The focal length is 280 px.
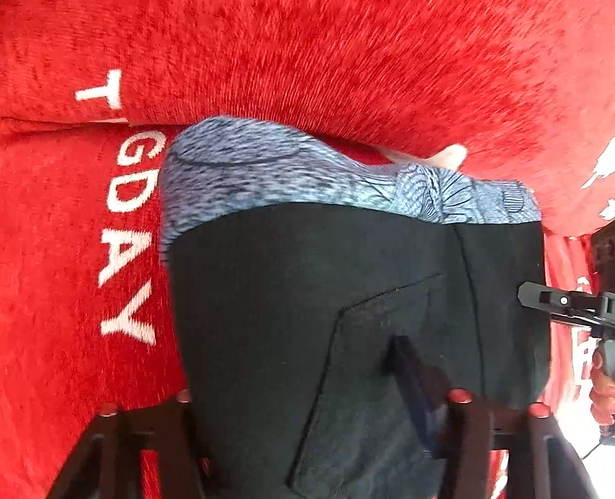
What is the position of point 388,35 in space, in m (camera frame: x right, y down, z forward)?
(0.043, -0.122, 0.120)

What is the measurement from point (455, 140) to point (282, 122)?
152 mm

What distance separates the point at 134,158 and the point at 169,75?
0.07 meters

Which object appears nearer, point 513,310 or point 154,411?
point 154,411

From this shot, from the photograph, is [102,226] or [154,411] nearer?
[154,411]

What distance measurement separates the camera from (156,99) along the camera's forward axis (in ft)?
0.48

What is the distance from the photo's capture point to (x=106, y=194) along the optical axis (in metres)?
0.16

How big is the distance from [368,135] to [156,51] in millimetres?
166

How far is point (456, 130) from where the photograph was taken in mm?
202

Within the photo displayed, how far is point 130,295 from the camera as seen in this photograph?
6.08 inches

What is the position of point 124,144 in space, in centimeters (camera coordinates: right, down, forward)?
(-14.3, -8.4, 17.6)

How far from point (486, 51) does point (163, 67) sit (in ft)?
0.65

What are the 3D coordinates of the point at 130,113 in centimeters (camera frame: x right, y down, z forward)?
(-12.0, -9.4, 14.8)

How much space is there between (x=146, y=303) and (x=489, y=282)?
0.23 meters

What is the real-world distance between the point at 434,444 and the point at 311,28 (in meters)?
0.19

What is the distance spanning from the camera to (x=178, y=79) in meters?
0.14

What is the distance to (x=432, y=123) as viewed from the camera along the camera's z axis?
196 millimetres

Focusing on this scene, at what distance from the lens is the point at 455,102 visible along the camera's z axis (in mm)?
171

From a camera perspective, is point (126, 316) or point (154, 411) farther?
point (126, 316)

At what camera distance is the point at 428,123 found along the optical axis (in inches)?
7.72

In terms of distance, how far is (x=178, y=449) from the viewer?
58 mm
